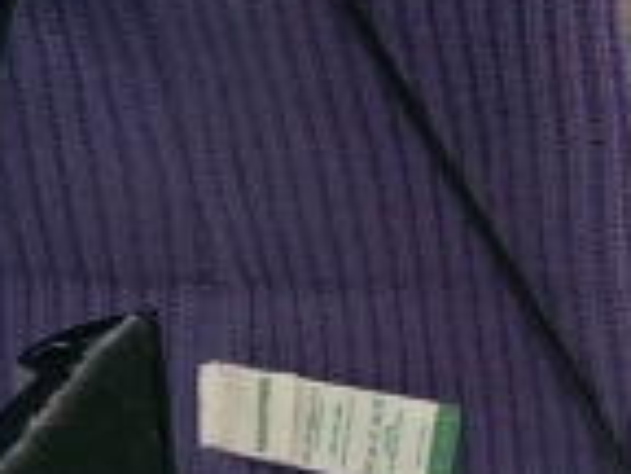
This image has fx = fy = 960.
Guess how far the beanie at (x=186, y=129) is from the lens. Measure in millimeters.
206
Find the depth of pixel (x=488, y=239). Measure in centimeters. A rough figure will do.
19
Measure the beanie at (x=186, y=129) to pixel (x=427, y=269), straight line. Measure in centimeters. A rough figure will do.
6
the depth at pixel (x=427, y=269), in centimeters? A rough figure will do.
20
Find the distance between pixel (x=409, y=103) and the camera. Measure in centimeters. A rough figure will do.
19
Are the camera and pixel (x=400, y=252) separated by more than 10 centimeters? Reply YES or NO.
YES.
